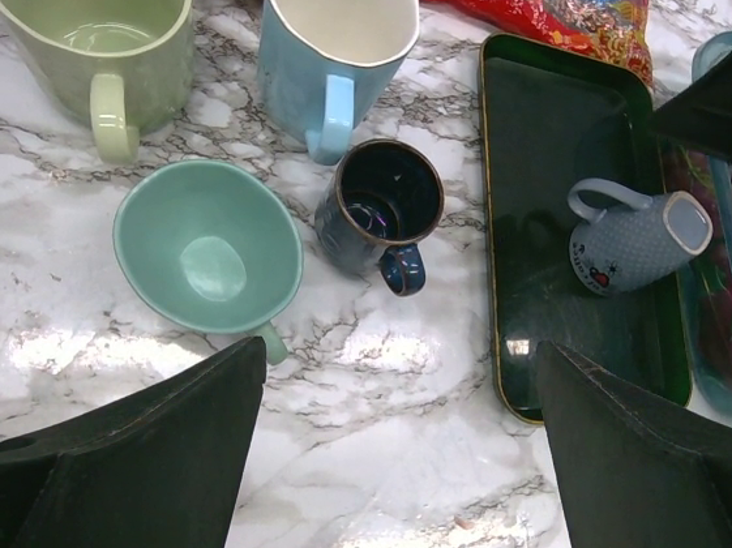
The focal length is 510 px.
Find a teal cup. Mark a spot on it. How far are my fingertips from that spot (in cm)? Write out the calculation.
Where the fingertips would meet: at (399, 351), depth ~ 14.9 cm
Teal cup: at (209, 248), depth ~ 31.4 cm
Forward = object depth - fingertip depth = 31.4 - 14.9 = 16.5 cm
Right of the fingertips ~ -12.4 cm
Down from the fingertips ~ -4.2 cm
Total distance = sqrt(forward**2 + right**2 + down**2) = sqrt(16.5**2 + (-12.4)**2 + (-4.2)**2) = 21.1 cm
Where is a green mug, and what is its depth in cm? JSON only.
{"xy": [105, 31], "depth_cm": 30.8}
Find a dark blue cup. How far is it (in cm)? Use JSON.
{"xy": [380, 210], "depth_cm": 34.9}
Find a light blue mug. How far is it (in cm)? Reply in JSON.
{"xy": [333, 46], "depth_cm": 27.1}
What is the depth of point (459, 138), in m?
0.408
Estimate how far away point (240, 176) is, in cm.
27.4
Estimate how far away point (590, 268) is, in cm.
40.4
